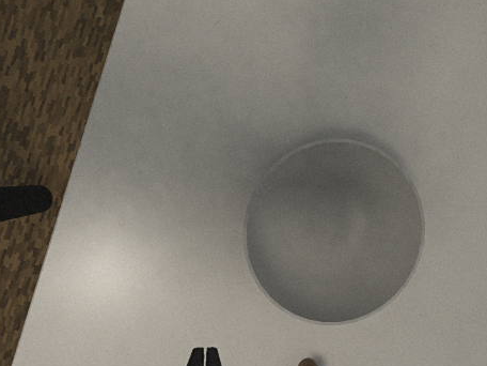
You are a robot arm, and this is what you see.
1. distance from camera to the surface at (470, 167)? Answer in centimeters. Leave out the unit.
41.0
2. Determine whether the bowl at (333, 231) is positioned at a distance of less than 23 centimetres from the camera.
no
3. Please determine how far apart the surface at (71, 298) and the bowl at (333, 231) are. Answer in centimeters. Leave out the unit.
26.9
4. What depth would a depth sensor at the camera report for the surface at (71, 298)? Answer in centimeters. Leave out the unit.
35.6
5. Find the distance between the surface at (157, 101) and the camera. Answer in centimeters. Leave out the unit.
36.5
